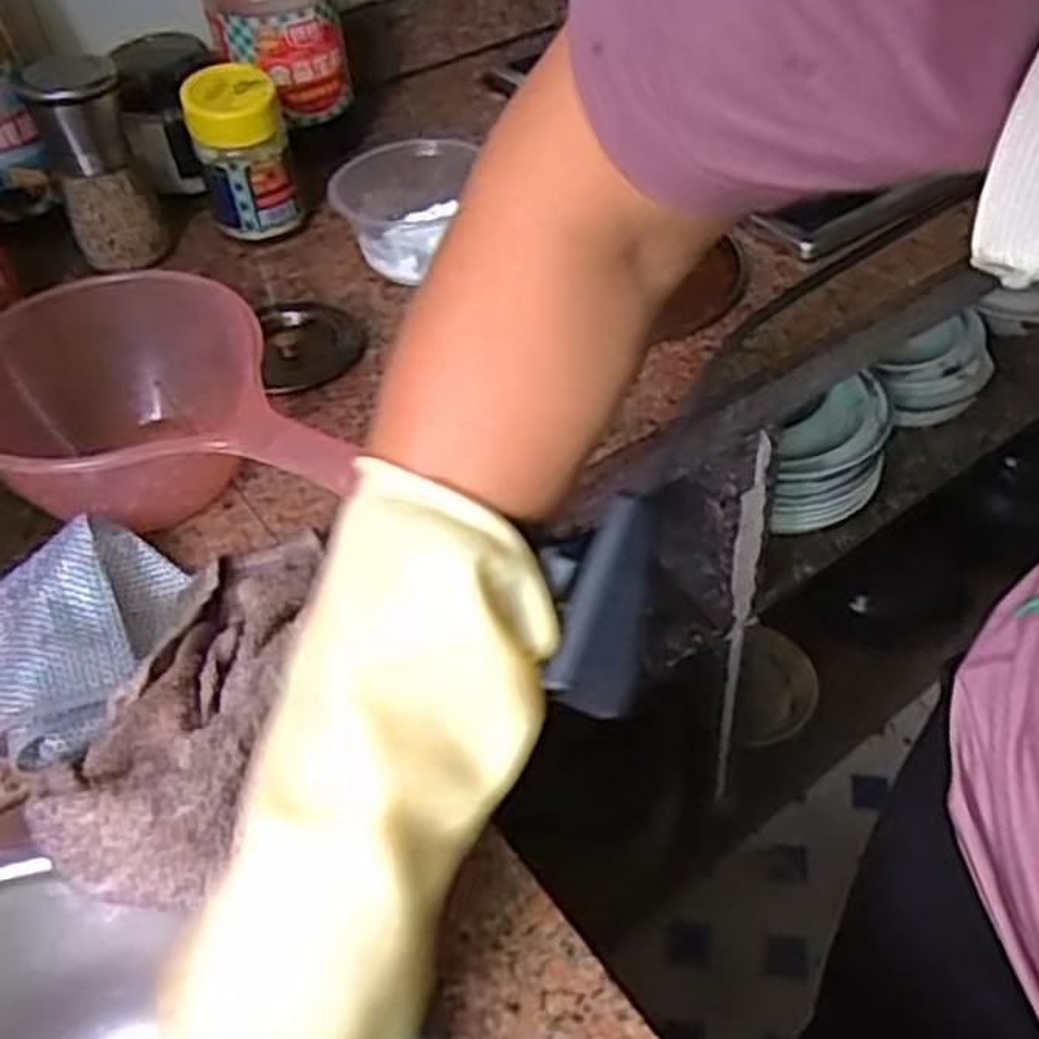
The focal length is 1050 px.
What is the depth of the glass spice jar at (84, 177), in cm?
71.6
